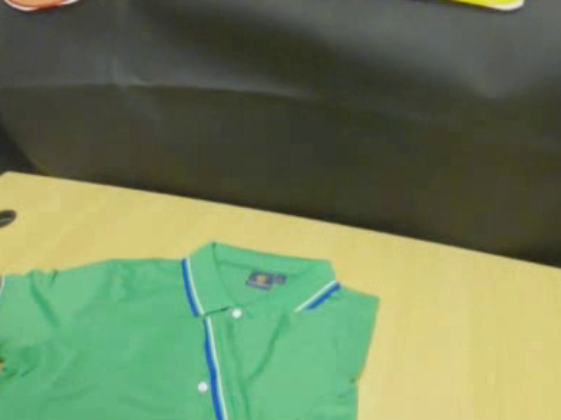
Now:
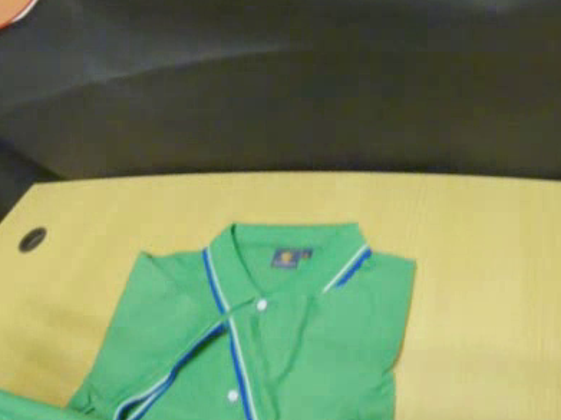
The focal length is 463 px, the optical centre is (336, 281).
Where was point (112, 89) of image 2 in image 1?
[128, 96]
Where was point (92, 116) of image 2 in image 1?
[96, 117]
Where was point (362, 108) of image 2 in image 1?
[350, 162]
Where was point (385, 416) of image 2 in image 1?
out of view
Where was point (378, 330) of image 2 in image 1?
[342, 348]
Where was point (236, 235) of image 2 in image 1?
[215, 252]
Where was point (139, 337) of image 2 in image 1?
[106, 325]
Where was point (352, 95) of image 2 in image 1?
[345, 149]
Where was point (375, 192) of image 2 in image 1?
[342, 239]
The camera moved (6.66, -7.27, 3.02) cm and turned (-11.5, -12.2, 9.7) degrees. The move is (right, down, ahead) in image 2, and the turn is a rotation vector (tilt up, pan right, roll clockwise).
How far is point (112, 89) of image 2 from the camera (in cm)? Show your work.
Same point in image 1: (128, 96)
Lens distortion: too large to triangulate
Estimated depth ≈ 51.2 cm
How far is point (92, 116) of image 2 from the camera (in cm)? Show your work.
Same point in image 1: (96, 117)
Lens distortion: too large to triangulate
Estimated depth ≈ 56.0 cm
